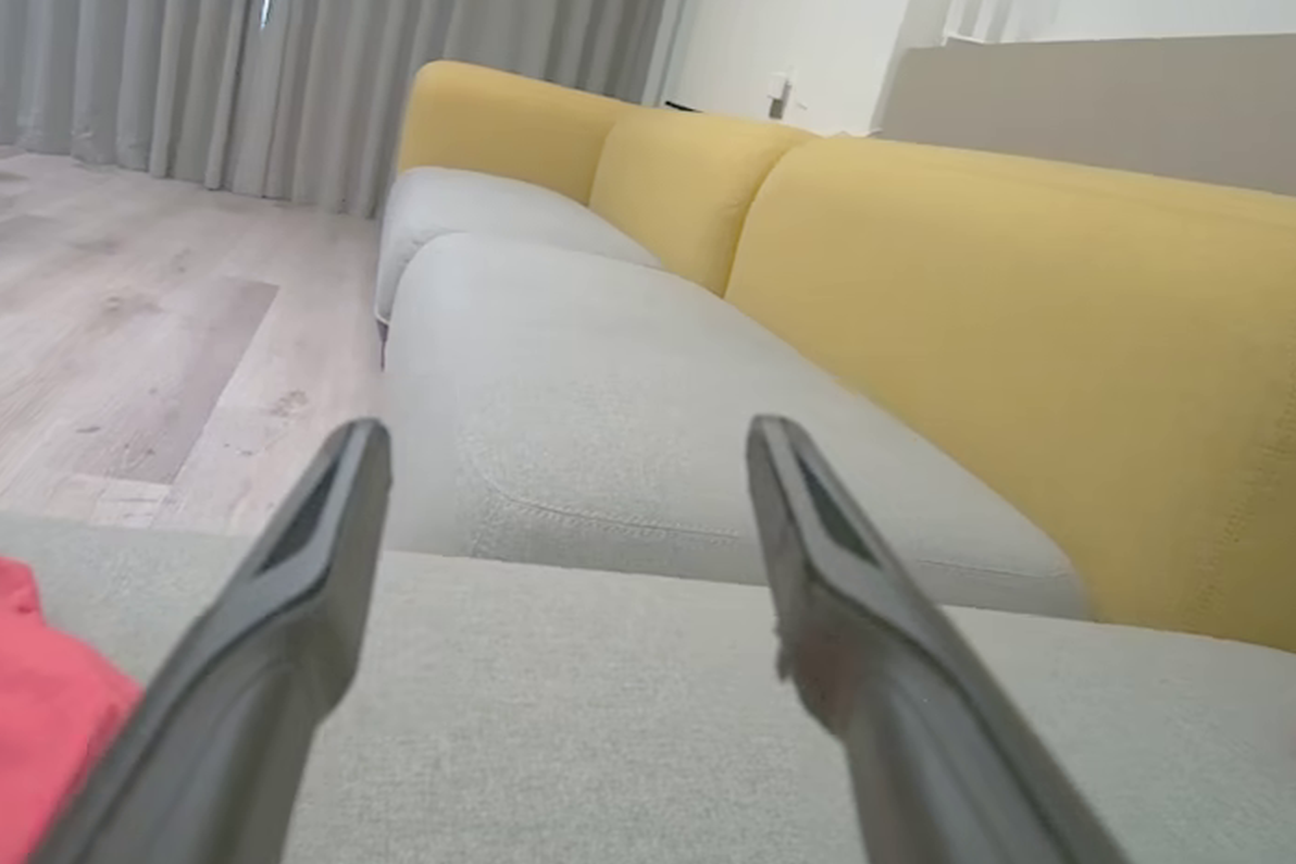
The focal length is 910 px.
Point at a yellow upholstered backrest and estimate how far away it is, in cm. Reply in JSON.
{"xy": [1232, 369], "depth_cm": 72.8}
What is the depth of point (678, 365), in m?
0.957
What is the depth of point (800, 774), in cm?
33.0
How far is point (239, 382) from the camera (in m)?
1.616
